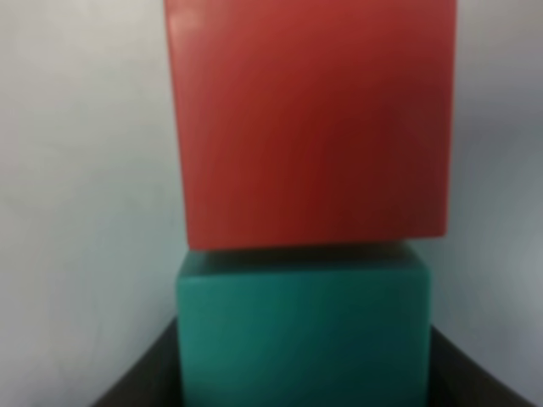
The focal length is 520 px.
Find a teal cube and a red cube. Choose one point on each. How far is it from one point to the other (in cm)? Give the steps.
Teal cube: at (301, 335), depth ≈ 9.5 cm
Red cube: at (310, 119), depth ≈ 8.7 cm
Offset across the image ≈ 3.8 cm
Depth offset = 9.5 − 8.7 = 0.8 cm
Distance = √(offset across the image² + depth offset²) = √(3.8² + 0.8²) = 3.9 cm
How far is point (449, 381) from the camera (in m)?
0.102
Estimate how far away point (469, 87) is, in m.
0.118
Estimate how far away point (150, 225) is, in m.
0.121
